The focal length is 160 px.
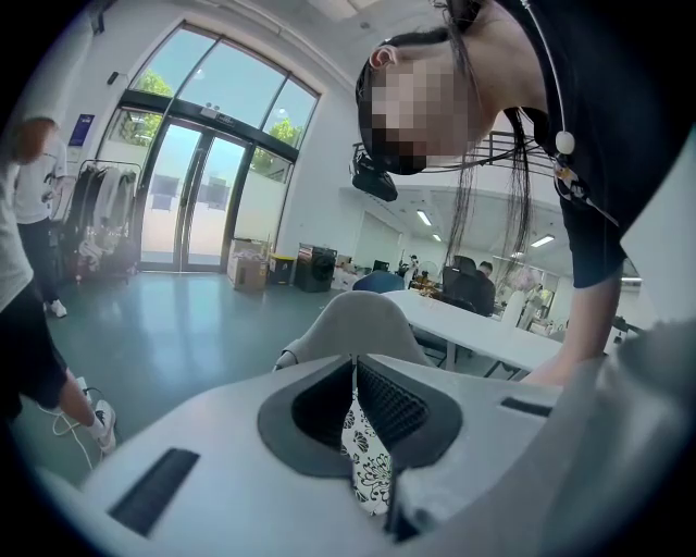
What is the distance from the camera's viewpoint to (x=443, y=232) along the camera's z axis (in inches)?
200.02

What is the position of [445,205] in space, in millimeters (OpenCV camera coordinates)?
(2290, -1726, 3467)

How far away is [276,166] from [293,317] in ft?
9.504

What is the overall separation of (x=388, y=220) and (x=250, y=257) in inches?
176.41

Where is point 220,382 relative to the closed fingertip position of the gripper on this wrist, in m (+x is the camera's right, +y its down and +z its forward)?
(-0.878, 0.657, 0.695)

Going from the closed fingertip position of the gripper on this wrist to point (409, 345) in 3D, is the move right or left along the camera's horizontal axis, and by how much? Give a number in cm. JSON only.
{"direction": "right", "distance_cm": 18.3}

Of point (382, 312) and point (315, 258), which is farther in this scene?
point (315, 258)

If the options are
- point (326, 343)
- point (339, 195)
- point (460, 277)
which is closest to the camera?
point (326, 343)

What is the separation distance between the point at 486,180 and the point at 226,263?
4.559 metres

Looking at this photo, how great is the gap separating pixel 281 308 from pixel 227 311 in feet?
2.191

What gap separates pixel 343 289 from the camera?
11.763 feet

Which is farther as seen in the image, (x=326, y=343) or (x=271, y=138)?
(x=271, y=138)

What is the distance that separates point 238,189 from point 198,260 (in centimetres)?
141.4

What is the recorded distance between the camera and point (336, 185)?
3.545 meters

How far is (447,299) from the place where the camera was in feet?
3.187

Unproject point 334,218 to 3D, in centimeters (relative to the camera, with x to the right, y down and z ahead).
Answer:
(-39.1, -139.3, 378.4)

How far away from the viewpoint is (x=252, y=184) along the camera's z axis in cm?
252.7

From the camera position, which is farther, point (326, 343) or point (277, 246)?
point (277, 246)

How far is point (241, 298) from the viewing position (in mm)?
1965

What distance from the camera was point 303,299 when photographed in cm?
256.2

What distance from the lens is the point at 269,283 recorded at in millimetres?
2729

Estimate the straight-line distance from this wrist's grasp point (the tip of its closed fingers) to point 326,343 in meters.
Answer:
0.397

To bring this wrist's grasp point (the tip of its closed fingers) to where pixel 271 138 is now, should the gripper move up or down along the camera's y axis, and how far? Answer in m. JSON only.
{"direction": "up", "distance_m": 2.658}

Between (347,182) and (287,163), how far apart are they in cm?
144.8

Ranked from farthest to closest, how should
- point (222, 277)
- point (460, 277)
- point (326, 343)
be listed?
point (222, 277), point (460, 277), point (326, 343)

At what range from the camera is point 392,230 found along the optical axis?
5.728 m

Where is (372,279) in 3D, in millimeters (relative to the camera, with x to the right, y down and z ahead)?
(181, 24, 1354)
